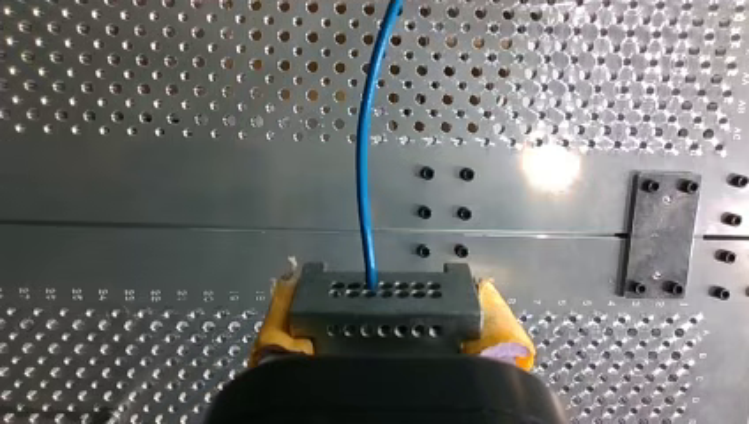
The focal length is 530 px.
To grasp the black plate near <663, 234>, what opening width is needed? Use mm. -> About 50 mm, judging by the image.
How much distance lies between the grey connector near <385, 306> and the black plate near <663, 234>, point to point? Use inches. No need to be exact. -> roughly 15 in
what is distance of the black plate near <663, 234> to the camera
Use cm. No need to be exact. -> Its depth is about 41 cm.
